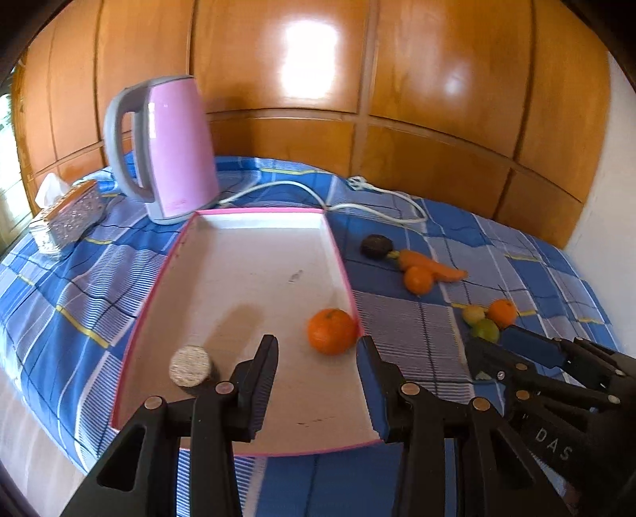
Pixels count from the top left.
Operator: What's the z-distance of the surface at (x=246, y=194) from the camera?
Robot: 42.6 cm
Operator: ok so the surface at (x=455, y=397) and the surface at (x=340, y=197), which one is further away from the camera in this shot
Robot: the surface at (x=340, y=197)
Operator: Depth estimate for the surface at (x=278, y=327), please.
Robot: 21.8 cm
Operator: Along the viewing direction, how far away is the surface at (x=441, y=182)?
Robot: 47.3 cm
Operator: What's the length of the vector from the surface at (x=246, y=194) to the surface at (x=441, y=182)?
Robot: 42.3 cm
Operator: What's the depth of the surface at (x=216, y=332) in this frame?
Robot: 20.5 cm
